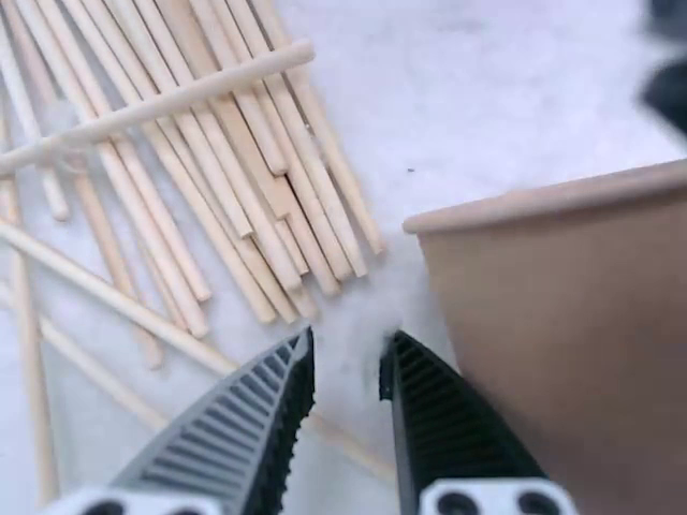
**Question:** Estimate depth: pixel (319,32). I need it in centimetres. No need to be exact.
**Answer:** 15 centimetres from the camera.

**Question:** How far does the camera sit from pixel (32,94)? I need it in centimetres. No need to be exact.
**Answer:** About 17 centimetres.

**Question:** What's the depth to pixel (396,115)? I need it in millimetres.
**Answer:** 150 millimetres from the camera.

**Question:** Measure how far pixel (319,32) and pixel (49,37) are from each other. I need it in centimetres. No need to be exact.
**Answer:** The distance is about 9 centimetres.

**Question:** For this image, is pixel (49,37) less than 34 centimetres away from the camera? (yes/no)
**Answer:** yes

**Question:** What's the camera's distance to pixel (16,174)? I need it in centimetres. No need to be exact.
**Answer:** Around 17 centimetres.

